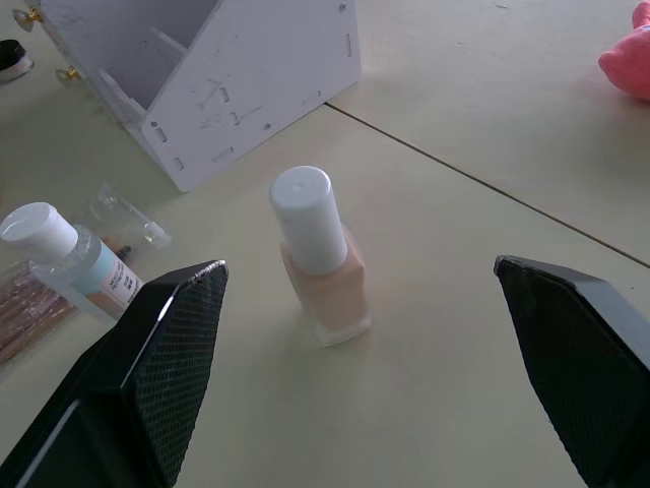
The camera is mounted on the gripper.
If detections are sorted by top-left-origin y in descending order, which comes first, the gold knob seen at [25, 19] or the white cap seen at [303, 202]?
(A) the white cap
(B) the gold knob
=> A
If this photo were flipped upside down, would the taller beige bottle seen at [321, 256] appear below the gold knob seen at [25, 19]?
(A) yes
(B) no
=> B
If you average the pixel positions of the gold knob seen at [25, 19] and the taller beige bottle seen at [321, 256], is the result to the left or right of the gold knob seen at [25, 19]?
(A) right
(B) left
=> A
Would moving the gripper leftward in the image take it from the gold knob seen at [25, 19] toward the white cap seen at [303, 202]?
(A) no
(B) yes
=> A
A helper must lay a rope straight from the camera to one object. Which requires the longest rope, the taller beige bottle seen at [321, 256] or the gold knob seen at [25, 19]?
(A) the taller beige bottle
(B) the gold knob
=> B
